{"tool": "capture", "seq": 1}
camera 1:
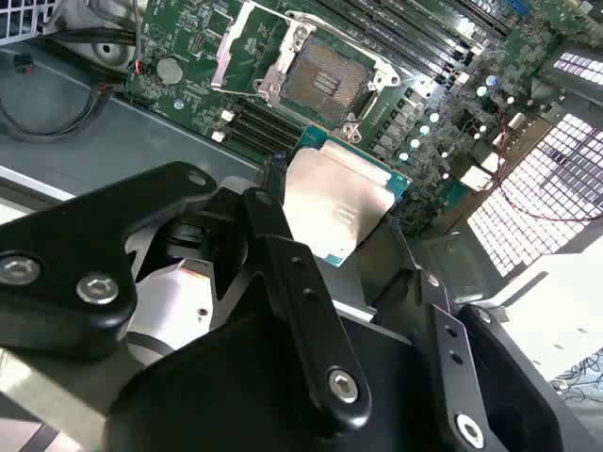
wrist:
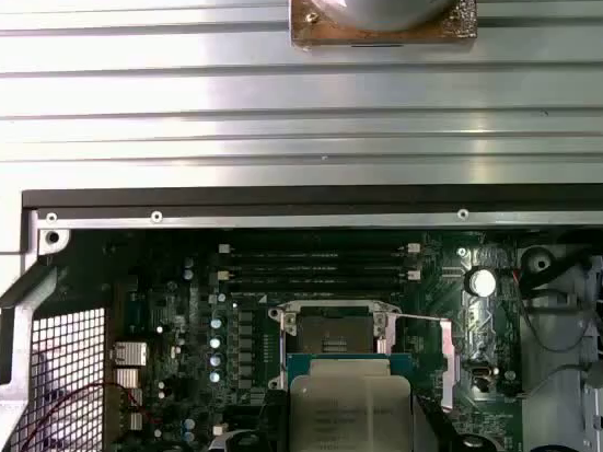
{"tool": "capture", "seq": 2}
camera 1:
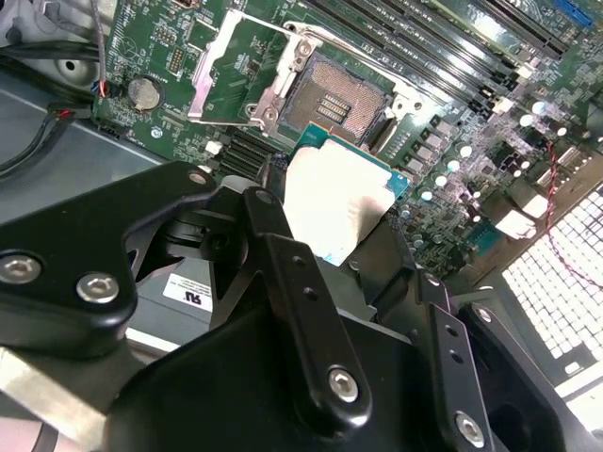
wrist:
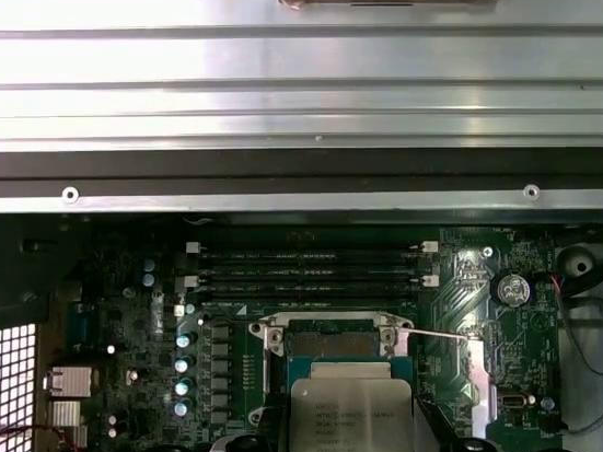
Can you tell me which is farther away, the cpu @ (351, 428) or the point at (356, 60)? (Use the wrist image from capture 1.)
the point at (356, 60)
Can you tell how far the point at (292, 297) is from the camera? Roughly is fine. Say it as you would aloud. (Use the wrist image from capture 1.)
thirty-four centimetres
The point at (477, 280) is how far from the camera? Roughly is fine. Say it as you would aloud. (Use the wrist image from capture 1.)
thirty-three centimetres
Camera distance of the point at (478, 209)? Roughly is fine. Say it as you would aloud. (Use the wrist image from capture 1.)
nineteen centimetres
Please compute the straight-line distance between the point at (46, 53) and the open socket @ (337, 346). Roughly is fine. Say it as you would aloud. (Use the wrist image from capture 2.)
twenty-nine centimetres
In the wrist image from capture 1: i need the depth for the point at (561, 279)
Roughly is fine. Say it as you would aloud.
thirty-four centimetres
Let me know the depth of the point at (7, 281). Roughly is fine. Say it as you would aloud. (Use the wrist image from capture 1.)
twenty-one centimetres
